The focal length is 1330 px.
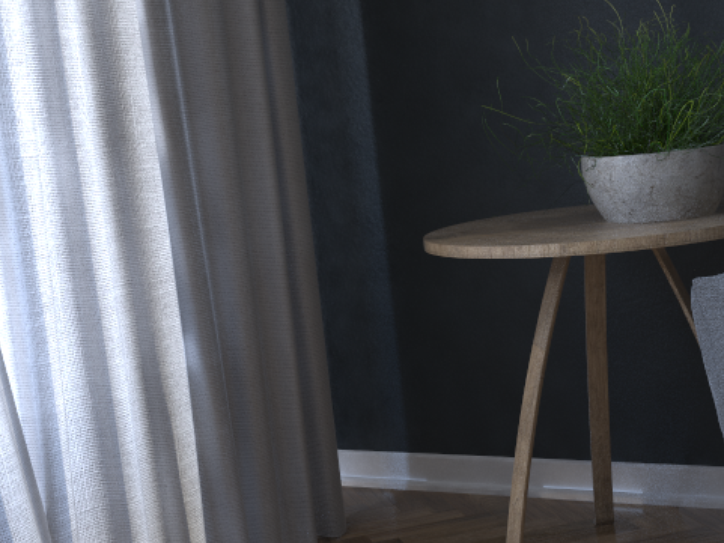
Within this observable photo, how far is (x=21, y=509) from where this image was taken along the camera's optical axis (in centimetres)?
184

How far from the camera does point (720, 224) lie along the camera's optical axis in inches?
76.5

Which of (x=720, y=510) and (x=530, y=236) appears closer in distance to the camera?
(x=530, y=236)

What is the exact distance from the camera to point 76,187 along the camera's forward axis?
6.64ft

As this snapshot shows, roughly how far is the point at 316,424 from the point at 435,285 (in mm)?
426

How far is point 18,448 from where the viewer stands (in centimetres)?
189

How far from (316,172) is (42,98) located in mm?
980

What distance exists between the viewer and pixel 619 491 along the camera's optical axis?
8.74ft

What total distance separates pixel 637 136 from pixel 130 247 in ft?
2.69

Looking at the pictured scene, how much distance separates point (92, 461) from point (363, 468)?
99 cm

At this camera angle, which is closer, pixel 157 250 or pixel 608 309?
pixel 157 250

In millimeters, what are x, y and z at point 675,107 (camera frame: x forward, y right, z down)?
(2070, 484, -253)

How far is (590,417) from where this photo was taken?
8.05ft

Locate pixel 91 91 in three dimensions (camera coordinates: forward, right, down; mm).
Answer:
(2118, -429, -286)

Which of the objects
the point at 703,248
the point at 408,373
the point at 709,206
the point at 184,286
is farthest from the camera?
the point at 408,373

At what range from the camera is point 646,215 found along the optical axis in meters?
2.06

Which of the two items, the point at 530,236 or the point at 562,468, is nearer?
the point at 530,236

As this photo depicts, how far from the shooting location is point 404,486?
2.91 metres

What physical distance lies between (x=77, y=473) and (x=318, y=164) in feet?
3.50

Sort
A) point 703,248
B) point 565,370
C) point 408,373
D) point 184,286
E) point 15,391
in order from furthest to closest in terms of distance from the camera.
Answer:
point 408,373 > point 565,370 > point 703,248 > point 184,286 > point 15,391

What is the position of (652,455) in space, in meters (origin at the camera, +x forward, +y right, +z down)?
(2.62, 0.57, 0.36)

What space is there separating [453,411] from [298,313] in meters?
0.47

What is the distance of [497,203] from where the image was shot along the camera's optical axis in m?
2.71
